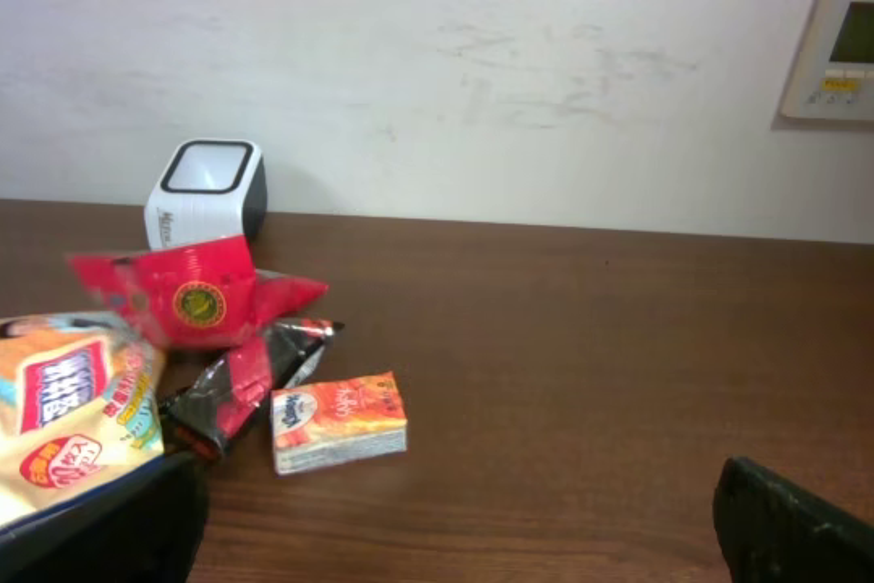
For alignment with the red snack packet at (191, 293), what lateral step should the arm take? Looks like 6.3 in left.
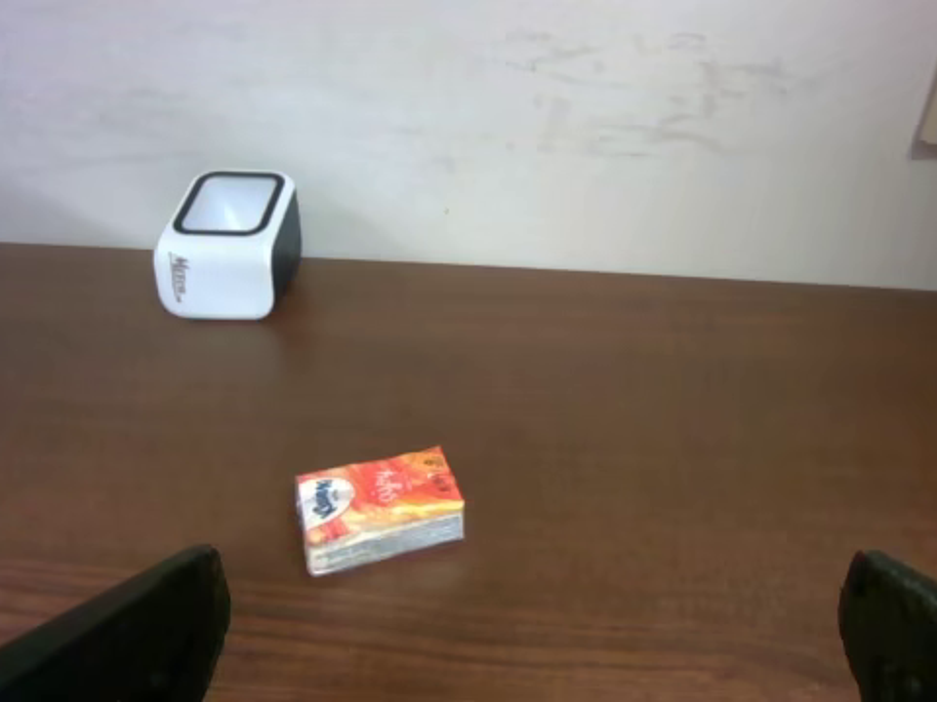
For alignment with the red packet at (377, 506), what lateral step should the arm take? Looks like 2.9 in left.
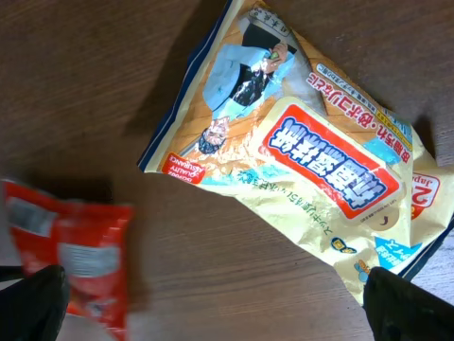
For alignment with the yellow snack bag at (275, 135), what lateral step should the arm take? Looks like 1.4 in right.
